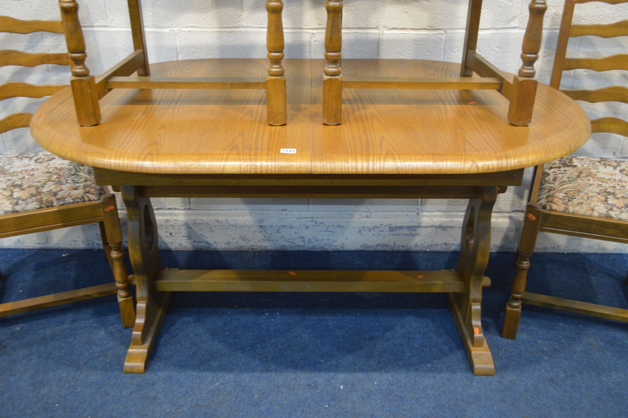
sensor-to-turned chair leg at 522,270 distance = 7 ft.
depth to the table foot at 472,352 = 7 ft.
